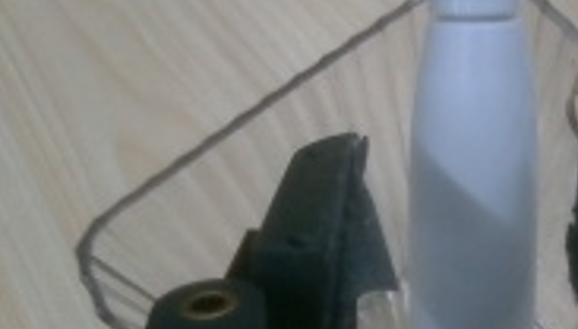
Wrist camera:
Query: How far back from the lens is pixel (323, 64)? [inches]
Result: Seen from the camera, pixel (323, 64) lies at a depth of 10.2 inches.
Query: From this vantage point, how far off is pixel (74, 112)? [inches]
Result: Looking through the camera, pixel (74, 112) is about 10.7 inches away.
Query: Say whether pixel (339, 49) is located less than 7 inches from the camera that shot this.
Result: no
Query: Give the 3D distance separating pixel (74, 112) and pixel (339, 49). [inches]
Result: From pixel (74, 112) to pixel (339, 49) it is 4.0 inches.
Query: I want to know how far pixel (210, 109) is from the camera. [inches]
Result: The z-distance from the camera to pixel (210, 109) is 10.3 inches.
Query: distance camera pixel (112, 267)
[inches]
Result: From the viewpoint of this photo, pixel (112, 267) is 9.5 inches away.
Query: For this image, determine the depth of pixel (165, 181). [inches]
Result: As far as I can tell, pixel (165, 181) is 9.9 inches from the camera.
